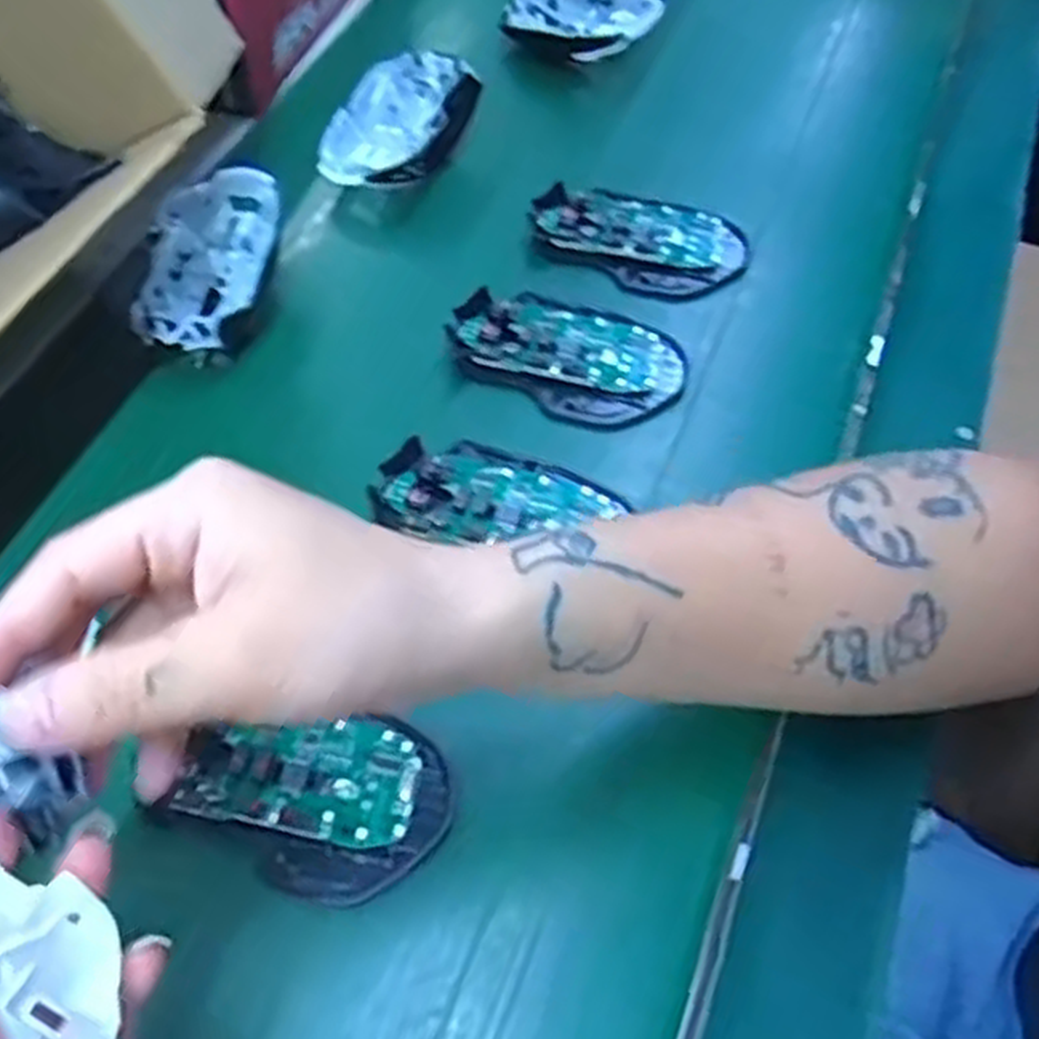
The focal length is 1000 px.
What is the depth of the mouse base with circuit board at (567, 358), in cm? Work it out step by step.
Endpoints: (447, 332), (685, 389)
Real span: about 12.2 cm
Apparent span = sqrt((685 - 447)^2 + (389 - 332)^2) = 245 px
Depth = focal length * real span / apparent span = 1000 * 12.2 / 245 = 49.8 cm
